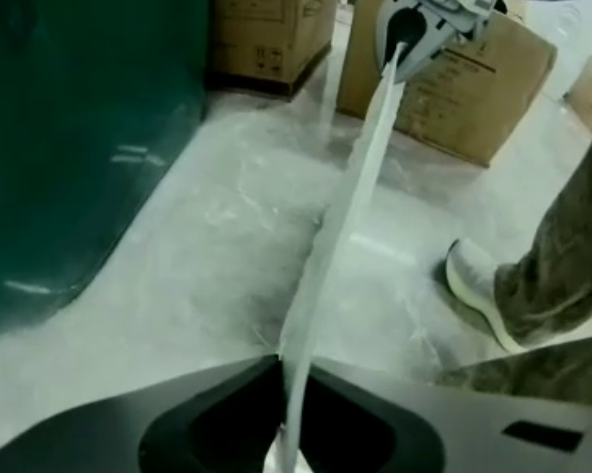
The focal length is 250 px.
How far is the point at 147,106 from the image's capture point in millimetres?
412

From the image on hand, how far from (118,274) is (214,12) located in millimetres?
818

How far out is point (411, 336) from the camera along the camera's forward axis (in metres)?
0.44

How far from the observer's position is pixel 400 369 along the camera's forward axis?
40.7 cm

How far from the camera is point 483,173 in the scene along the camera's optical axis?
741 millimetres

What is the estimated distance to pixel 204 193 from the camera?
56.6 cm

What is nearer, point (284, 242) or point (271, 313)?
point (271, 313)

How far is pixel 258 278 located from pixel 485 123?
31.89 inches

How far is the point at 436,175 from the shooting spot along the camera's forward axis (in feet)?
2.28

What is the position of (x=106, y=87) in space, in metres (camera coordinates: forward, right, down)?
(0.290, -0.296, -0.238)

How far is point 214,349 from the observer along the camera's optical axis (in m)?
0.39

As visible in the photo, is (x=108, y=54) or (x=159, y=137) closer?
(x=108, y=54)

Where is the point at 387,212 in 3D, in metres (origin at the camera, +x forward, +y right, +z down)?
(0.593, 0.227, -0.058)

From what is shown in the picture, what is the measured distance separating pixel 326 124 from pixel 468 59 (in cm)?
46.2

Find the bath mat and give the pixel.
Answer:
[346,204]

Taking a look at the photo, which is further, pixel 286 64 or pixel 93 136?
pixel 286 64

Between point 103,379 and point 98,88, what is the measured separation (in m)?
0.49

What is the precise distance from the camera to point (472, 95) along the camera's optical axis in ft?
1.91
